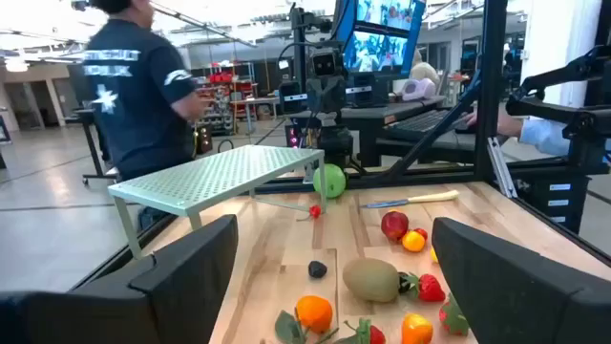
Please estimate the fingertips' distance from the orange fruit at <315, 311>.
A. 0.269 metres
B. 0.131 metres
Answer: A.
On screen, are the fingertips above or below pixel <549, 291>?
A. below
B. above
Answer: B.
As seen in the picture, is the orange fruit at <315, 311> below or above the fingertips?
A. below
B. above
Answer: A.
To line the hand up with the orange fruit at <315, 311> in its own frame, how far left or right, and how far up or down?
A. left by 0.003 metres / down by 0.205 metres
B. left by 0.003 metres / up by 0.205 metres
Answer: A.
